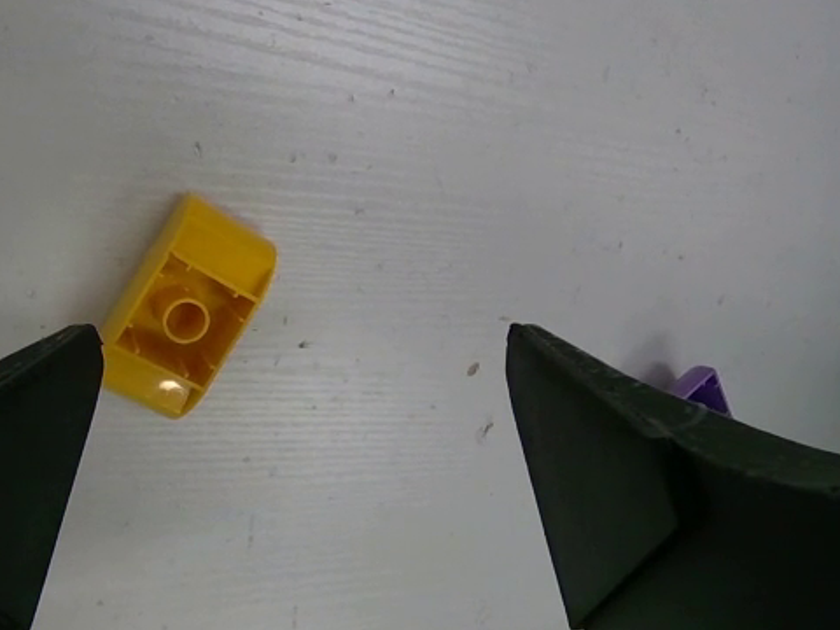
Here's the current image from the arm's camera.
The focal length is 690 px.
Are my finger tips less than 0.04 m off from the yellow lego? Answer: No
